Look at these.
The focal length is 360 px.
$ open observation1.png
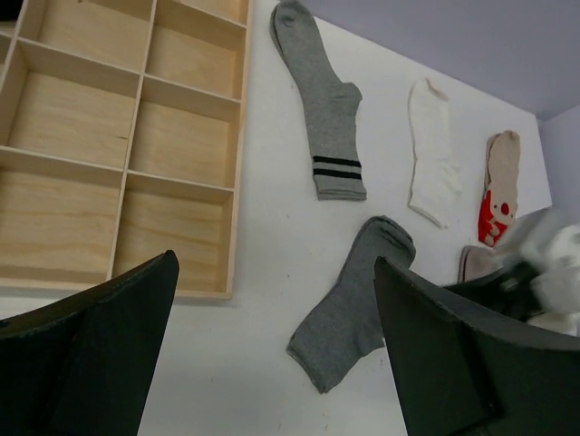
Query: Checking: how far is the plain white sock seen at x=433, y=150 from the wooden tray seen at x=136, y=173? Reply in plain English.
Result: I get 18.7 in.
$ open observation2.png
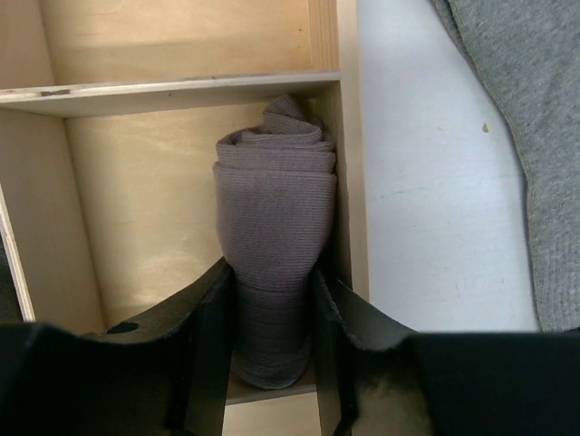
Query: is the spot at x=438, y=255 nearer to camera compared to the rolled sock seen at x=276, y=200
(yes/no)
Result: no
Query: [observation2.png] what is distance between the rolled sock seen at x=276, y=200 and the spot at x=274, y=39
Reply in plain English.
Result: 3.0 in
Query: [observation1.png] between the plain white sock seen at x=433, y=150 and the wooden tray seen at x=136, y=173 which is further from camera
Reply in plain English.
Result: The plain white sock is further.
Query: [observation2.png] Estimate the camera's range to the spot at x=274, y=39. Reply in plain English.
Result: 5.7 in or so.
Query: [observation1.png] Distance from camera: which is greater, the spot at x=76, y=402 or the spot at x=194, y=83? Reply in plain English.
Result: The spot at x=194, y=83, it's more distant.
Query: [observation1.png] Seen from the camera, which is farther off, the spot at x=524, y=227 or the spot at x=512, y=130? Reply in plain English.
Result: That would be the spot at x=512, y=130.
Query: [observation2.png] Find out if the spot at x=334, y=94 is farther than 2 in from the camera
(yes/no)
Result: yes
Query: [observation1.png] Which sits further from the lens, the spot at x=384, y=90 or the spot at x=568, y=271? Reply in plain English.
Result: The spot at x=384, y=90 is further away.
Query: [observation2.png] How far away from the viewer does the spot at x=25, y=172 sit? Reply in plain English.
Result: 4.8 in or so.
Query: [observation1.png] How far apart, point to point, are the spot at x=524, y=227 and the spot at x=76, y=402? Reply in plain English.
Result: Somewhere around 8.9 in.
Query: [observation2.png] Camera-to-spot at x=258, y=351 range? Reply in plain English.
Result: Somewhere near 4.9 in.
